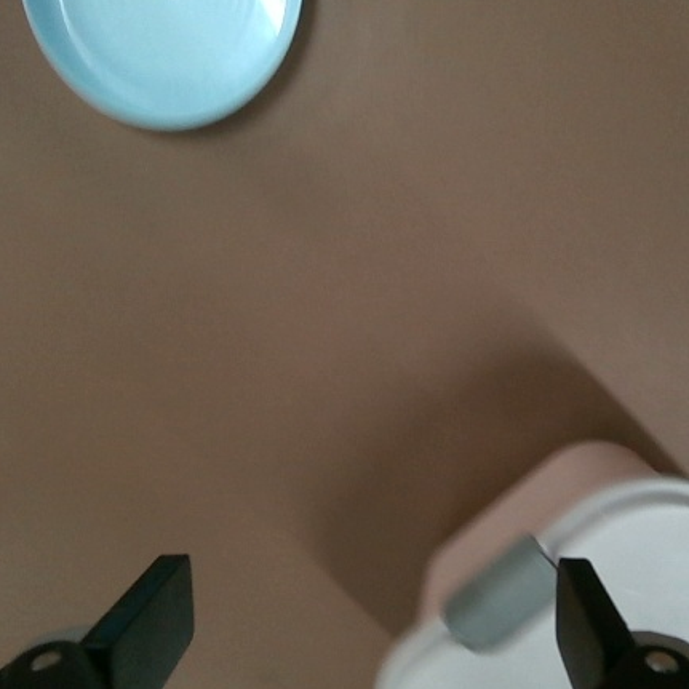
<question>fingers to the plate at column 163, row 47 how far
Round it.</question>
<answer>About 40 cm.</answer>
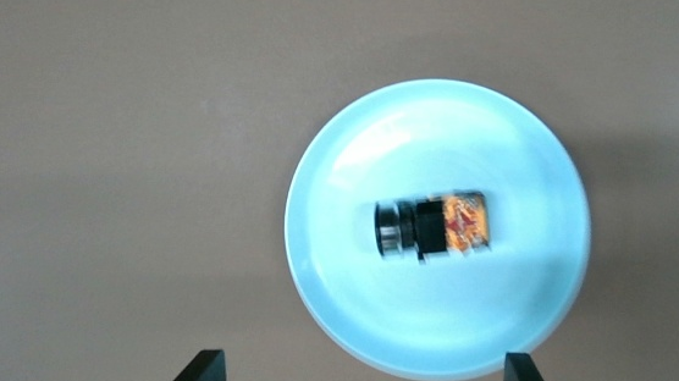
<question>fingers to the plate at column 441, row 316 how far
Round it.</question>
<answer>About 15 cm.</answer>
